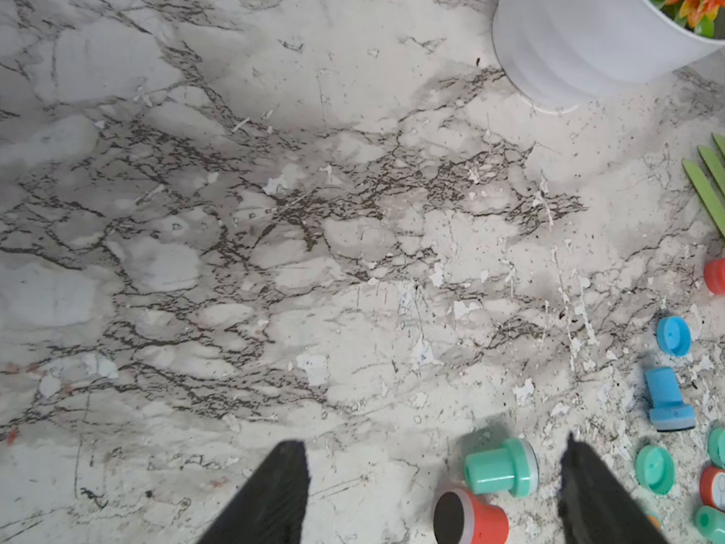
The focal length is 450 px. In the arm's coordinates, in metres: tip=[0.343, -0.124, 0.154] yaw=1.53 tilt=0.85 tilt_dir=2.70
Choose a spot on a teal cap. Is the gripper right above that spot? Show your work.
Teal cap: pixel (653, 465)
Spot straight below the gripper: (312, 397)
Error right in the image ≈ 0.222 m
Error up in the image ≈ -0.046 m
Image right, in the arm's axes = (cos(yaw), sin(yaw)) = (cos(1.53), sin(1.53)) = (0.041, 0.999)
Image up, in the arm's axes = (-sin(yaw), cos(yaw)) = (-0.999, 0.041)
Move = error right * image right + error up * image up = 0.222 * (0.041, 0.999) + (-0.046) * (-0.999, 0.041) = (0.055, 0.220) m
New position = tip + move = (0.343, -0.124) + (0.055, 0.220) = (0.398, 0.096) m
Length of the move = sqrt(0.055^2 + 0.220^2) = 0.227 m
Lined up (within 0.02 m)? 0.227 >= 0.02, so no
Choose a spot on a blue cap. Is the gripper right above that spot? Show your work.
Blue cap: pixel (671, 329)
Spot straight below the gripper: (312, 397)
Error right in the image ≈ 0.249 m
Error up in the image ≈ 0.034 m
Image right, in the arm's axes = (cos(yaw), sin(yaw)) = (cos(1.53), sin(1.53)) = (0.041, 0.999)
Image up, in the arm's axes = (-sin(yaw), cos(yaw)) = (-0.999, 0.041)
Move = error right * image right + error up * image up = 0.249 * (0.041, 0.999) + 0.034 * (-0.999, 0.041) = (-0.024, 0.250) m
New position = tip + move = (0.343, -0.124) + (-0.024, 0.250) = (0.319, 0.126) m
Length of the move = sqrt((-0.024)^2 + 0.250^2) = 0.251 m
Lined up (within 0.02 m)? 0.251 >= 0.02, so no
